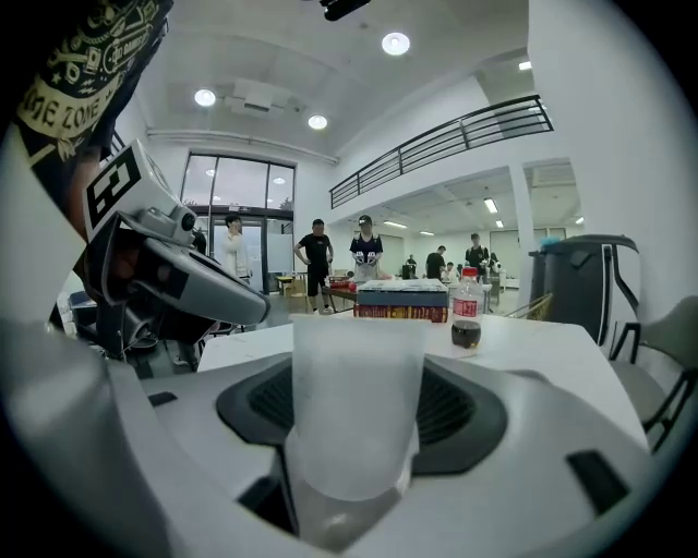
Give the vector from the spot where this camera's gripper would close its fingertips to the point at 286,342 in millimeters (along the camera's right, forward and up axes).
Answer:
(-146, 240, -99)

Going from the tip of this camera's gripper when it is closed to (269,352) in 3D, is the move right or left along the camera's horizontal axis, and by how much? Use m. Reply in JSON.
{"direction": "left", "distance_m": 0.163}

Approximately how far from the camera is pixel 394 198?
11.887 feet

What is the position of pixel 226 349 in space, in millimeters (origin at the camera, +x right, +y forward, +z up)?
(-275, 288, -158)

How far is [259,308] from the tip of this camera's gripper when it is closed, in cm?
7.1

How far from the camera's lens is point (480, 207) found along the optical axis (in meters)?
3.564

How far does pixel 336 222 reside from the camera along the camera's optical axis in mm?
5799

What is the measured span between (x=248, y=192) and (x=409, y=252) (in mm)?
6512

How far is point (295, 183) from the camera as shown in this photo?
517.4 cm

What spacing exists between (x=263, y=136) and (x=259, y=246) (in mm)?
3603

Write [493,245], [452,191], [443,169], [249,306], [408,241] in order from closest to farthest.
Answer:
[249,306], [443,169], [452,191], [493,245], [408,241]

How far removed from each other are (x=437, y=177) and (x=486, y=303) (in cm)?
248.4

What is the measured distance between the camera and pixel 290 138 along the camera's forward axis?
4322 millimetres

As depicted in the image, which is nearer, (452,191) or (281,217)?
(452,191)

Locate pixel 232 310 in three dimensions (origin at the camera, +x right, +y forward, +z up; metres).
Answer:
(-0.084, 0.098, -0.023)

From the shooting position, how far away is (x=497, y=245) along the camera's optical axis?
4644 mm

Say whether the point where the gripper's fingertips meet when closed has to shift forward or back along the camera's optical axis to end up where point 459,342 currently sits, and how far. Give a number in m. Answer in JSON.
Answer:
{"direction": "forward", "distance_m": 0.181}

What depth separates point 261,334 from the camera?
0.384 meters

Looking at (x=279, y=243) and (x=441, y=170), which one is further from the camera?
(x=279, y=243)

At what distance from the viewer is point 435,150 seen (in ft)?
8.835

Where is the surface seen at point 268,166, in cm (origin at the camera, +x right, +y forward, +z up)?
(-296.2, 477.4, 386.0)

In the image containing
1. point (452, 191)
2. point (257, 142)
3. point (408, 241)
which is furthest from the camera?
point (408, 241)

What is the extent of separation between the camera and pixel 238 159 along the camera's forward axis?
162.63 inches

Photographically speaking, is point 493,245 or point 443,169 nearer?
point 443,169

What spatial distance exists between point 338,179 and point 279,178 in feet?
6.979

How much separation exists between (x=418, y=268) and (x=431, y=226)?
188.0 cm

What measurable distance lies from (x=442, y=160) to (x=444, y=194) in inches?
34.09
